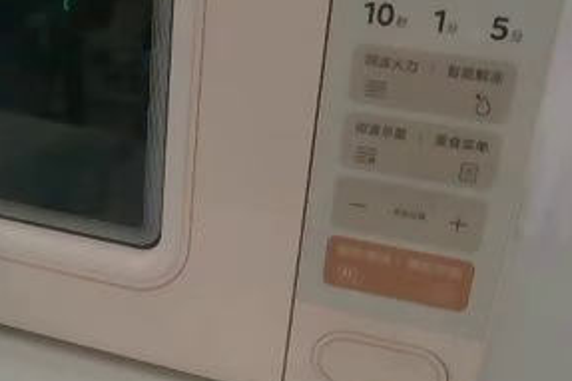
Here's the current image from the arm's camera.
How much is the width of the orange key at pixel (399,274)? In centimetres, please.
About 2.2 centimetres
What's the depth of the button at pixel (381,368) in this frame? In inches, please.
About 13.1 inches
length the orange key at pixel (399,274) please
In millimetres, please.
About 58 millimetres
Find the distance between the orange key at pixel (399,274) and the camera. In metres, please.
About 0.317 metres
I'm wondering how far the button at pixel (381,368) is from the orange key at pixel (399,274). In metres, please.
About 0.045 metres
